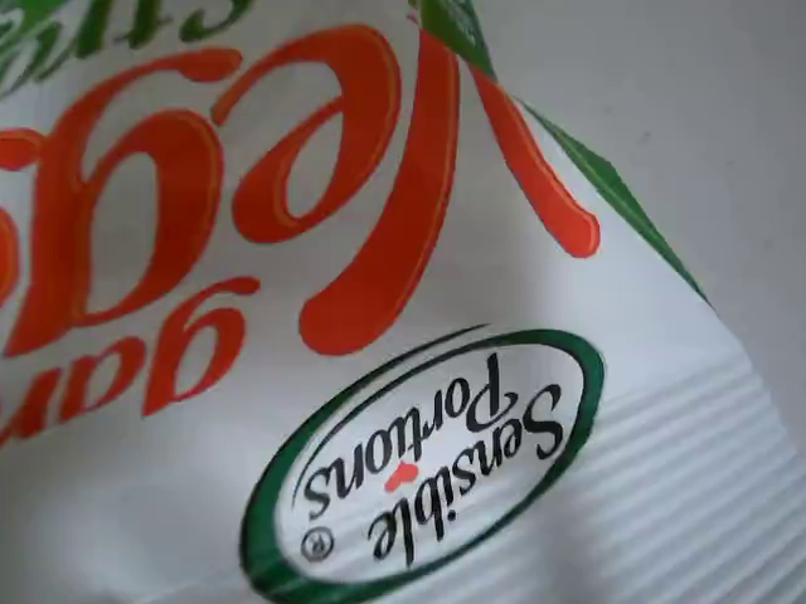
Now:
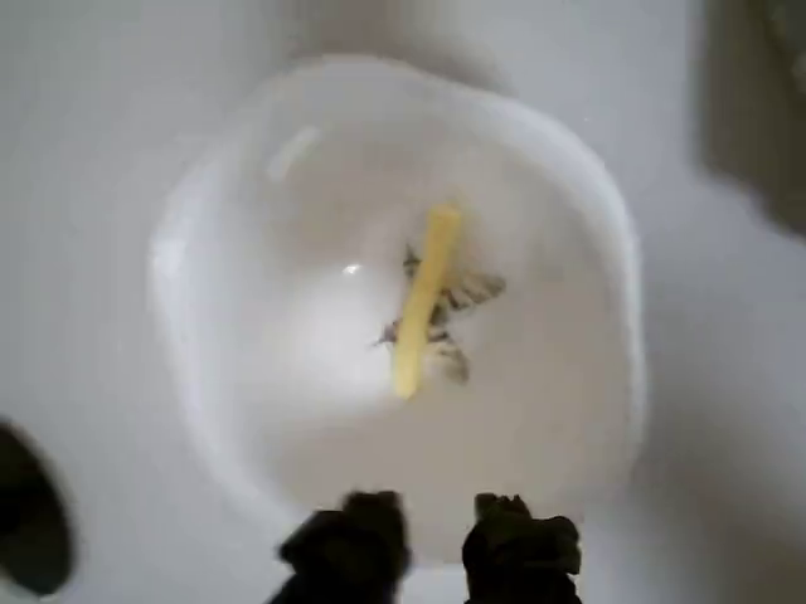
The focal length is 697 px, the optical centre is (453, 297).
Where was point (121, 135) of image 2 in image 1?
out of view
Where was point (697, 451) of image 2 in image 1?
out of view
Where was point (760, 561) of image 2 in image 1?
out of view
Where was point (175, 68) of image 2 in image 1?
out of view
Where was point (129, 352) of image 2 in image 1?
out of view
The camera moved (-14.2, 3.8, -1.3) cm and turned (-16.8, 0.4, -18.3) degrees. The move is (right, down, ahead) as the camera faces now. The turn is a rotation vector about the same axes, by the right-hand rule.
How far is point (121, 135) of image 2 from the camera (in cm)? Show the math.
In image 1: out of view, so can't triangulate
Depth ≈ 27.2 cm
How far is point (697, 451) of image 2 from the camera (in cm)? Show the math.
In image 1: out of view, so can't triangulate
Depth ≈ 19.5 cm
